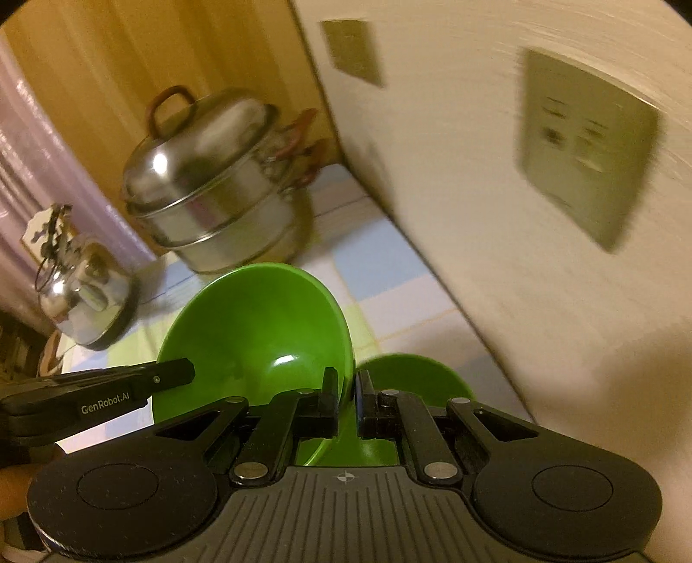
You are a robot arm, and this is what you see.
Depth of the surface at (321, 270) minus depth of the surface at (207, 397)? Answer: 314 mm
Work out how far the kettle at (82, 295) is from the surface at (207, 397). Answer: 458 mm
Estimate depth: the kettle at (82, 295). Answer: 443 mm
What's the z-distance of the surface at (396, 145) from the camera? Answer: 370 mm
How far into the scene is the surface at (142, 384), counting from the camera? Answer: 146 mm
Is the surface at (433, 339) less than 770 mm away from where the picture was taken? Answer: Yes
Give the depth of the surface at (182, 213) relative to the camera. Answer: 382 mm
